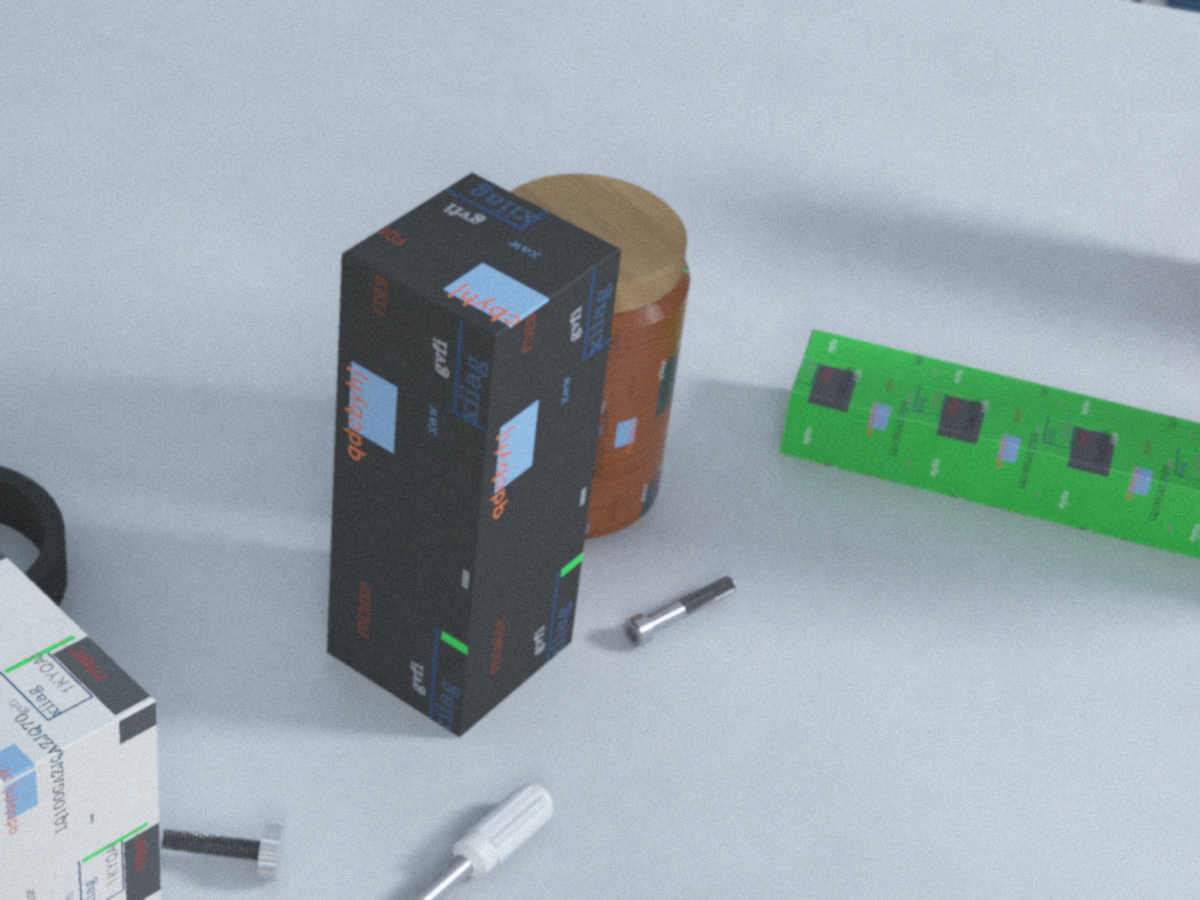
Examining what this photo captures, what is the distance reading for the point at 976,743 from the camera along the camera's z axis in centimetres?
94.6

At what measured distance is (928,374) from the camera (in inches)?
41.87

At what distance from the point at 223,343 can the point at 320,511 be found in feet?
0.39

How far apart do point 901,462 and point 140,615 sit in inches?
12.95

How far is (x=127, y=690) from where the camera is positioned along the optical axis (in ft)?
2.46

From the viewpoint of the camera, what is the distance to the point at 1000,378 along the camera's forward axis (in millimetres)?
1066

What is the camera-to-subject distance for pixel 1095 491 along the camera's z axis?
1035mm

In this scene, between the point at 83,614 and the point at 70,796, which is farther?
the point at 83,614

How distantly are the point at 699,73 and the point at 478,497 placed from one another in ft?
1.70

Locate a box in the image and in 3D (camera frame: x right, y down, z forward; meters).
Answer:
(465, 446), at (-0.046, -0.001, 0.836)

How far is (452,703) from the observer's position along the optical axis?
0.91 m

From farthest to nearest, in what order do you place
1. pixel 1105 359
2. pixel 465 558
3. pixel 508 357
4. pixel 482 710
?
pixel 1105 359
pixel 482 710
pixel 465 558
pixel 508 357

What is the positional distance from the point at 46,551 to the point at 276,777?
0.13 meters

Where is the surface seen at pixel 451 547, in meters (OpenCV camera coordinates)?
(-0.053, 0.034, 0.868)

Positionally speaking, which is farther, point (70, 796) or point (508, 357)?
point (508, 357)

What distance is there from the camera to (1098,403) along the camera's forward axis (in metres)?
1.06

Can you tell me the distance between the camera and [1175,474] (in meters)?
1.03

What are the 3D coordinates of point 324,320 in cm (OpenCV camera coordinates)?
(-12.5, -5.9, 111.0)
